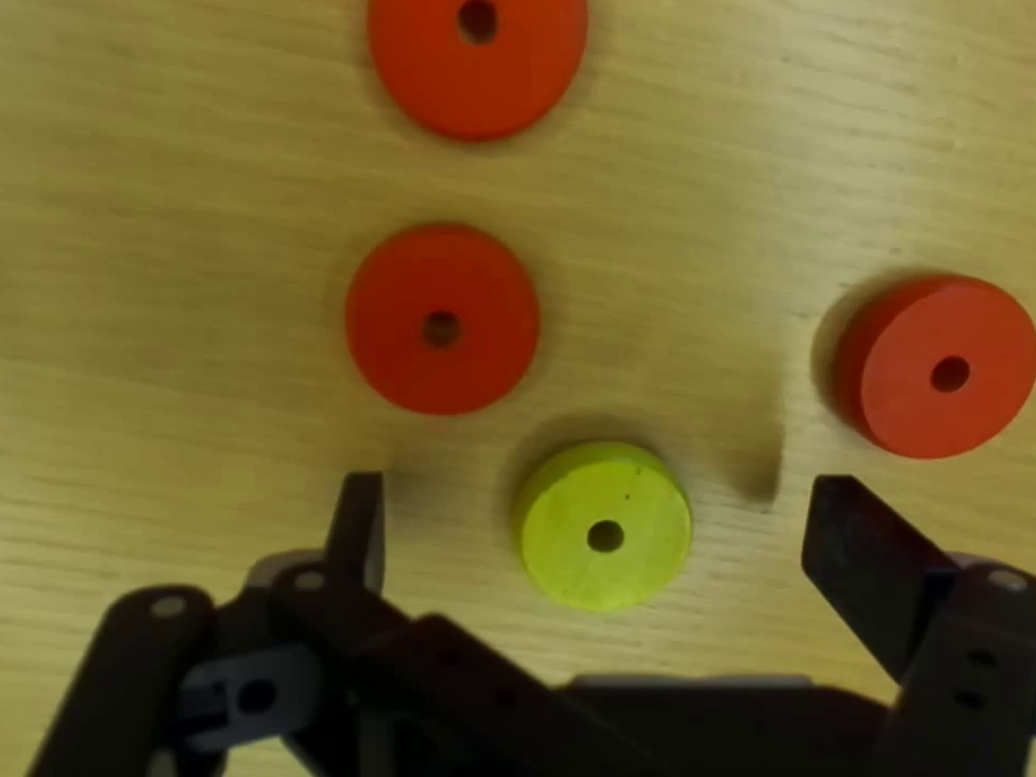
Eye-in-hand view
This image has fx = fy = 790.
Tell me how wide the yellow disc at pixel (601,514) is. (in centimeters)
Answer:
approx. 3.5 centimetres
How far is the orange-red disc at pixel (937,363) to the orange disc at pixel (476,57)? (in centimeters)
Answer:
approx. 10.6 centimetres
